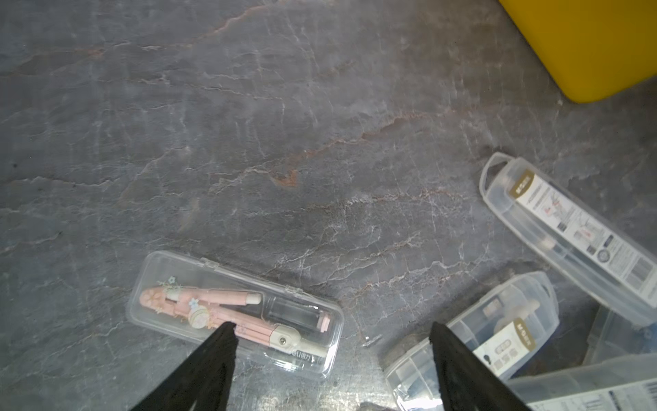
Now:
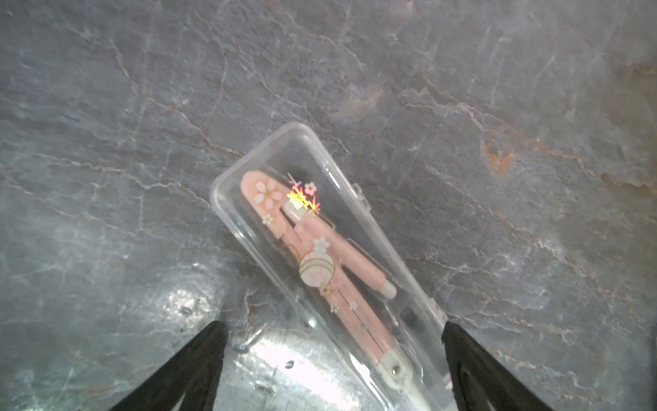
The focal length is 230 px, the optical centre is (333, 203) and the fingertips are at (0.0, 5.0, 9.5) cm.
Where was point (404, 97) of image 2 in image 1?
[212, 191]
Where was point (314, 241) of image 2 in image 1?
[189, 303]
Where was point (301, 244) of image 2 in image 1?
[185, 309]
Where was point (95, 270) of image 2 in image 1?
[103, 395]
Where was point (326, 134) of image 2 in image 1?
[181, 241]
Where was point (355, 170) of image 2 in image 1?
[208, 247]
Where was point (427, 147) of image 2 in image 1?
[241, 205]
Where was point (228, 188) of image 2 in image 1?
[135, 308]
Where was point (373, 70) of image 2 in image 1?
[187, 192]
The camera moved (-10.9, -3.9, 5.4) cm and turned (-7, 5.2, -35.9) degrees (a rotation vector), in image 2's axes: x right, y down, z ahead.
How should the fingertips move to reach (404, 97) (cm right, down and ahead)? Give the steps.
Same point in image 1: (212, 191)
Lens distortion: small
Without the rotation = (212, 191) rotated by (7, -5.2, 35.9) degrees = (223, 81)
Parallax in x = 223 − 404 = -181 px
Pixels from centre = 223 − 333 = -110 px
Depth = (focal length × move right − pixels from centre × move ahead) ÷ parallax = (230 × (-10.9) − (-110) × 5.4) ÷ (-181) = (-2507 − (-594)) ÷ (-181) = -1913 ÷ (-181) = 10.6 cm
Right of the camera ≈ 3.3 cm
Down from the camera ≈ -4.6 cm
Offset = (right, down, depth) − fingertips = (3.3, -4.6, 10.6) − (0.0, 5.0, 9.5) = (3.3, -9.6, 1.1) cm
Is that point where the fingertips would close? no
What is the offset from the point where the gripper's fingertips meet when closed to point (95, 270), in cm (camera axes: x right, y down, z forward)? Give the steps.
Same point in image 1: (103, 395)
Lens distortion: small, but non-square pixels can throw off triangulation
Depth ≈ 8.8 cm
Right of the camera ≈ -9.1 cm
Down from the camera ≈ 2.4 cm
Offset = (right, down, depth) − fingertips = (-9.1, 2.4, 8.8) − (0.0, 5.0, 9.5) = (-9.1, -2.6, -0.7) cm
Is that point where the fingertips would close? no
